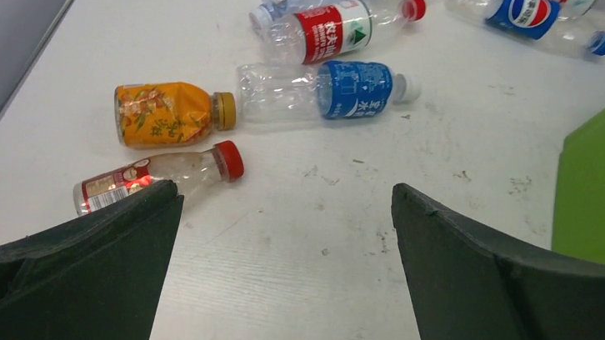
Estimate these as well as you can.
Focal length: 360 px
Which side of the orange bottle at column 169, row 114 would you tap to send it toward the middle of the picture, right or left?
Left.
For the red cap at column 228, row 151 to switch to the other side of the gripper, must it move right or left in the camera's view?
Right.
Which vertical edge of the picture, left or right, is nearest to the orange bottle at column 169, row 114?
Left.
